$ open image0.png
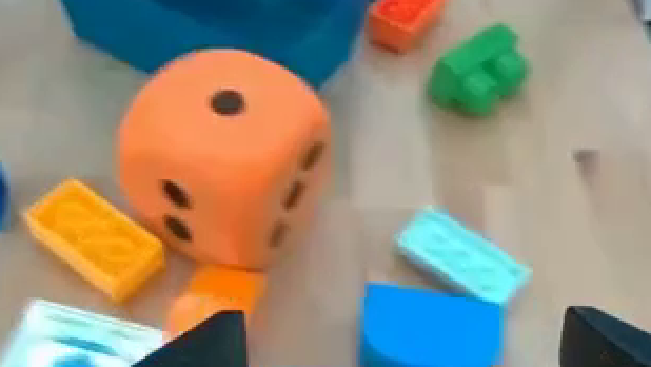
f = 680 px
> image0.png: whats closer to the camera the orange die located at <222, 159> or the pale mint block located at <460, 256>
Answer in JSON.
{"value": "orange die"}
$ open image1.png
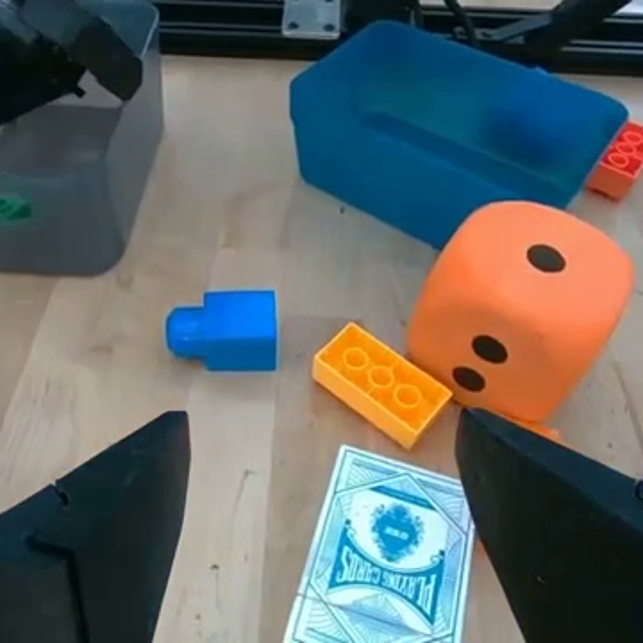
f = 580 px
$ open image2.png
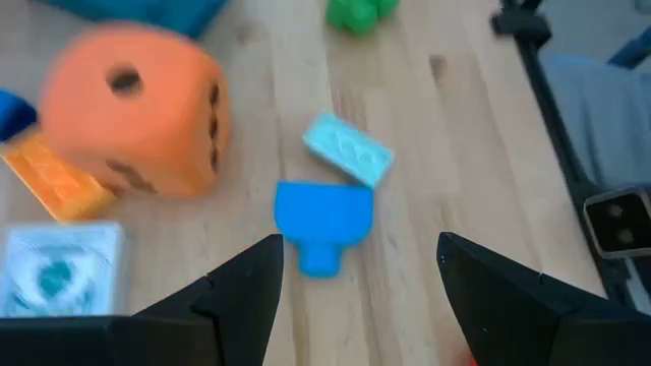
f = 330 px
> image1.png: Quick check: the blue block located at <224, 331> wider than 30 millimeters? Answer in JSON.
{"value": true}
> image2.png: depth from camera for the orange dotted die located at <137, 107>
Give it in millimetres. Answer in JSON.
{"value_mm": 170}
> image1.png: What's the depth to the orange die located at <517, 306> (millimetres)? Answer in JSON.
{"value_mm": 245}
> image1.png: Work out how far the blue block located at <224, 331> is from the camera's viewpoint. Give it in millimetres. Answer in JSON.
{"value_mm": 298}
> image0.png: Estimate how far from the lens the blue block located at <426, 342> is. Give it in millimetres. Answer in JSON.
{"value_mm": 303}
